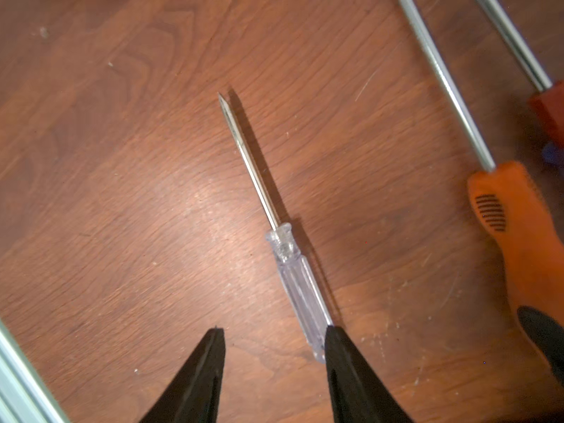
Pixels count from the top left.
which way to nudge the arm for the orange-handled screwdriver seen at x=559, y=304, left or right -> right
